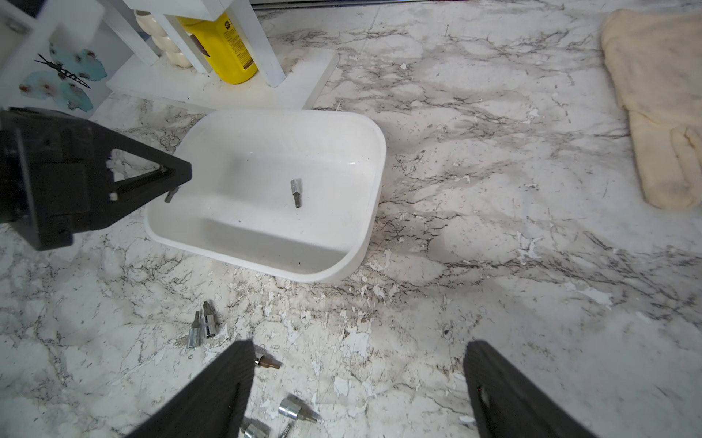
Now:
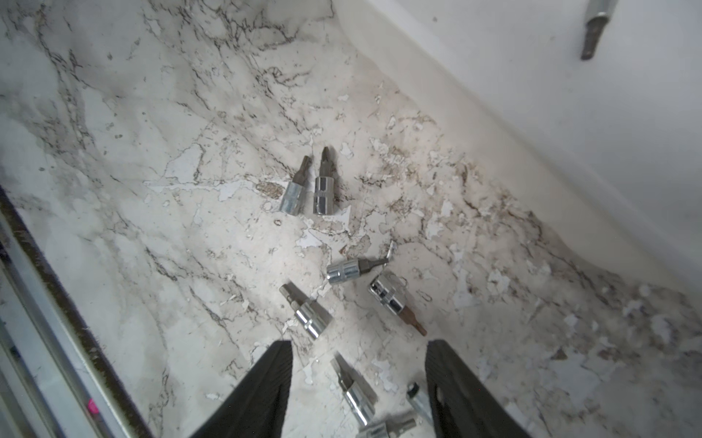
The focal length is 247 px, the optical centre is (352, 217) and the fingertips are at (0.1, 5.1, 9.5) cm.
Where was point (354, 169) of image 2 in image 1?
[223, 304]
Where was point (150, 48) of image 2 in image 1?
[106, 304]
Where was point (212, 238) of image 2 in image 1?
[154, 392]
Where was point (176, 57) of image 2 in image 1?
[121, 301]
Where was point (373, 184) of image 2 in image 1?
[234, 305]
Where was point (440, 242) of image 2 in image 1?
[273, 314]
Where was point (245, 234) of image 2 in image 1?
[173, 376]
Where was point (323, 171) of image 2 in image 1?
[205, 313]
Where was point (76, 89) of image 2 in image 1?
[60, 352]
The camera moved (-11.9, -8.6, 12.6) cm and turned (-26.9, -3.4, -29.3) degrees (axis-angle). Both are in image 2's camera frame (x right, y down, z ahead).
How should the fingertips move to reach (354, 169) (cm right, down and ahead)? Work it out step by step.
Match in image 1: (223, 304)
Lens distortion: small
Corrected for the turn = (223, 304) rotated by (26.9, 3.4, 29.3) degrees = (244, 120)
Shift in x = 244 - 354 = -110 px
Pixels from centre = 244 - 352 = -108 px
Depth = (focal length * move right - pixels from centre * move ahead) / shift = (247 * (-11.9) - (-108) * 12.6) / (-110) = (-2939.3 - (-1360.8)) / (-110) = -1578.5 / (-110) = 14.3 cm
Right of the camera ≈ 0.1 cm
Down from the camera ≈ -2.6 cm
From the fingertips = (right, down, depth) - fingertips = (0.1, -2.6, 14.3) - (0.1, 5.1, 9.5) = (0.0, -7.7, 4.8) cm
Would closing now pinch that exact spot? no
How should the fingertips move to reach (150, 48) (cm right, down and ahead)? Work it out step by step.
Match in image 1: (106, 304)
Lens distortion: small
Corrected for the turn = (106, 304) rotated by (26.9, 3.4, 29.3) degrees = (137, 60)
Shift in x = 137 - 150 = -13 px
Pixels from centre = 137 - 352 = -215 px
Depth = (focal length * move right - pixels from centre * move ahead) / shift = (247 * (-11.9) - (-215) * 12.6) / (-13) = (-2939.3 - (-2709)) / (-13) = -230.3 / (-13) = 17.7 cm
Right of the camera ≈ -14.6 cm
Down from the camera ≈ -11.4 cm
From the fingertips = (right, down, depth) - fingertips = (-14.6, -11.4, 17.7) - (0.1, 5.1, 9.5) = (-14.7, -16.5, 8.2) cm
Would closing now pinch that exact spot? no
